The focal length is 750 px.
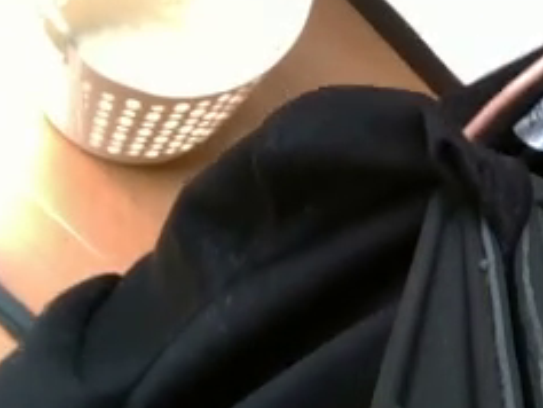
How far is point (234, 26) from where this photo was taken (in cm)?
138.4

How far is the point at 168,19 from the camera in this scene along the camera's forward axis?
4.747ft

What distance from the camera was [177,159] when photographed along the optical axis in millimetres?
1413

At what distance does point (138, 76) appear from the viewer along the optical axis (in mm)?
1426

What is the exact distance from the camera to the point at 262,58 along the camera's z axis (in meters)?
1.34

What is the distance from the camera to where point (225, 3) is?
1.38 m

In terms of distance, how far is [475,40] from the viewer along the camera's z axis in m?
1.56

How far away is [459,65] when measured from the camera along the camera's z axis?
1.63 meters

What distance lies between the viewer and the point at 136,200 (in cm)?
135.9
